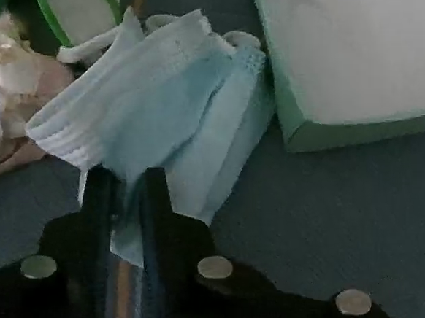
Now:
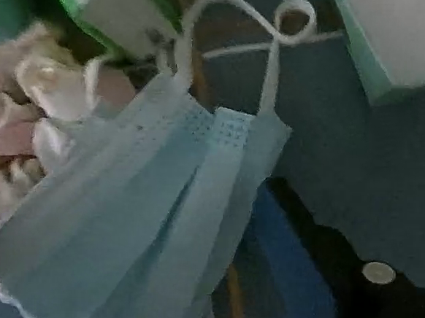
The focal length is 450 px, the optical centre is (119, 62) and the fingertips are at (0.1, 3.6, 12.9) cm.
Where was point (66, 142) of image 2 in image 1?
[4, 107]
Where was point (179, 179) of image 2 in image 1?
[94, 159]
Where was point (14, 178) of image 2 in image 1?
out of view
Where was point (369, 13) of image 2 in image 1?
[301, 70]
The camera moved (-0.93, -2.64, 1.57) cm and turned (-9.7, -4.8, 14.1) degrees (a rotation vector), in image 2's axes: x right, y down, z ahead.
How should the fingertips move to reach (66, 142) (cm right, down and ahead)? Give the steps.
In image 1: (4, 107)
Lens distortion: small
With the camera's turn undone = (4, 107) rotated by (9.7, 4.8, -14.1) degrees = (49, 53)
Shift in y = 53 - 142 = -89 px
Pixels from centre = 53 - 62 = -9 px
Depth = (focal length * move down - pixels from centre * move ahead) / shift = (450 * (-2.64) - (-9) * 1.57) / (-89) = (-1188 - (-14.13)) / (-89) = -1173.87 / (-89) = 13.2 cm
Right of the camera = (x - centre x) * depth / focal length = (66 - 119) * 13.2 / 450 = -1.6 cm
Down from the camera = (y - centre y) * depth / focal length = (142 - 62) * 13.2 / 450 = 2.3 cm
Offset = (right, down, depth) - fingertips = (-1.6, 2.3, 13.2) - (0.1, 3.6, 12.9) = (-1.7, -1.3, 0.3) cm
Would closing now pinch that exact spot? maybe
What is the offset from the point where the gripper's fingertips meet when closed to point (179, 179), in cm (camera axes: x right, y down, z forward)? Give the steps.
In image 1: (94, 159)
Lens distortion: small
With the camera's turn undone = (94, 159) rotated by (9.7, 4.8, -14.1) degrees = (146, 81)
Shift in y = 81 - 179 = -98 px
Pixels from centre = 81 - 62 = 19 px
Depth = (focal length * move down - pixels from centre * move ahead) / shift = (450 * (-2.64) - 19 * 1.57) / (-98) = (-1188 - 29.83) / (-98) = -1217.83 / (-98) = 12.4 cm
Right of the camera = (x - centre x) * depth / focal length = (179 - 119) * 12.4 / 450 = 1.7 cm
Down from the camera = (y - centre y) * depth / focal length = (179 - 62) * 12.4 / 450 = 3.2 cm
Offset = (right, down, depth) - fingertips = (1.7, 3.2, 12.4) - (0.1, 3.6, 12.9) = (1.6, -0.4, -0.5) cm
Would closing now pinch that exact spot? yes
